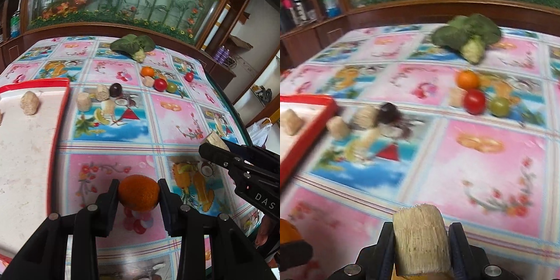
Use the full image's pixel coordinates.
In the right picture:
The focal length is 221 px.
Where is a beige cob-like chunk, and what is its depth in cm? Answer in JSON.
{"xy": [420, 240], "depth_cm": 10.1}
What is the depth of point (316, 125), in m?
0.27
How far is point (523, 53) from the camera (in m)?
0.36
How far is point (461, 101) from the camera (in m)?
0.27
